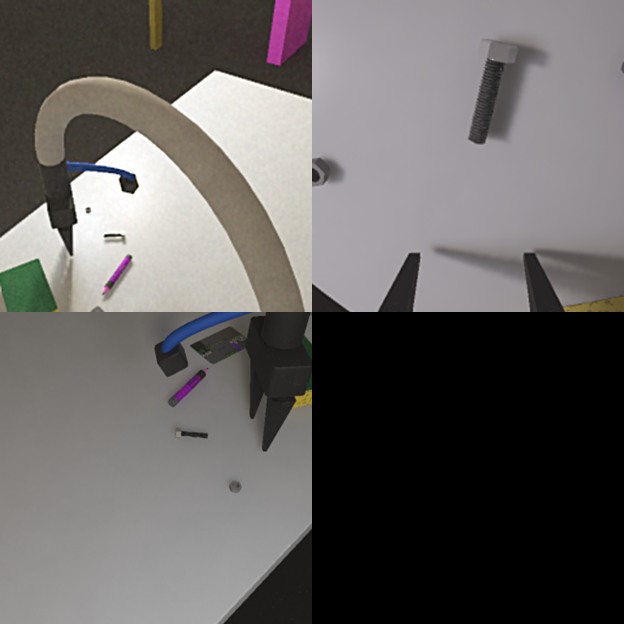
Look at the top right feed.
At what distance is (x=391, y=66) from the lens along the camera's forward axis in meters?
0.121

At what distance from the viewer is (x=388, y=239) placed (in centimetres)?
16.3

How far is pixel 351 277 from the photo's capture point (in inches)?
7.13

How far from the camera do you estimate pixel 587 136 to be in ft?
0.421

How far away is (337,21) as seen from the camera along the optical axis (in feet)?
0.369
